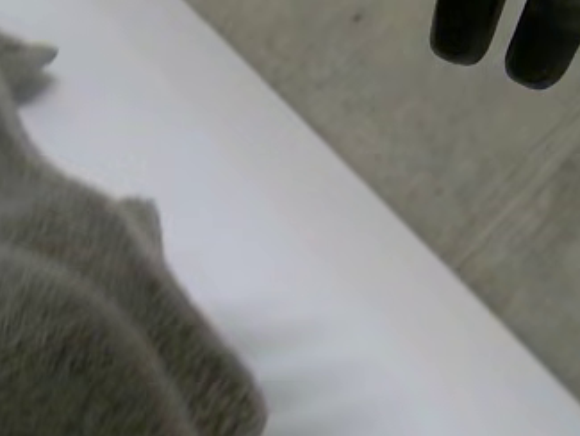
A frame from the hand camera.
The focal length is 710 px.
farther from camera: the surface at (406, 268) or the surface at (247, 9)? the surface at (247, 9)
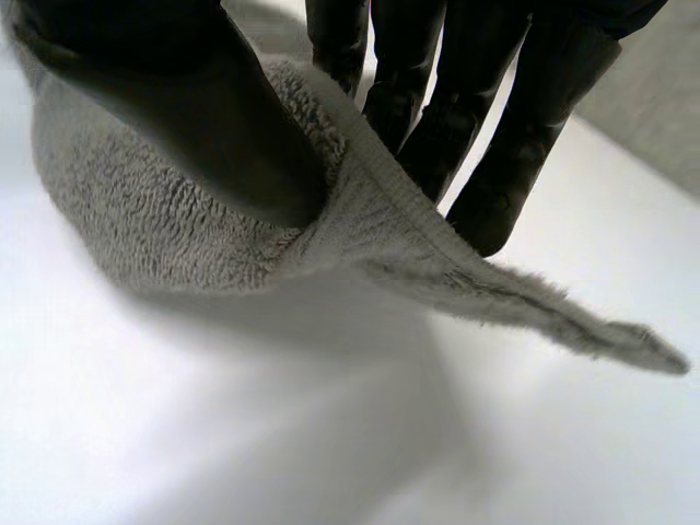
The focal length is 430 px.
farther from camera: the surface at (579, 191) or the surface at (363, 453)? the surface at (579, 191)
